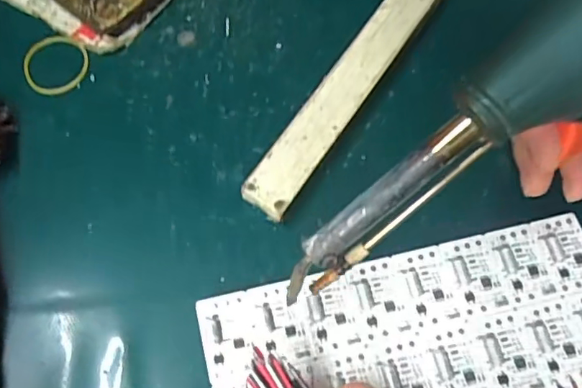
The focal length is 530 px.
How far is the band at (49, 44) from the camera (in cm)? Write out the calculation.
Edges: (22, 66), (89, 66)
Actual size ~ 4.3 cm
Size in the image = 89 - 22 = 67 px
Depth = focal length * actual size / size in the image = 530 * 4.3 / 67 = 34.0 cm
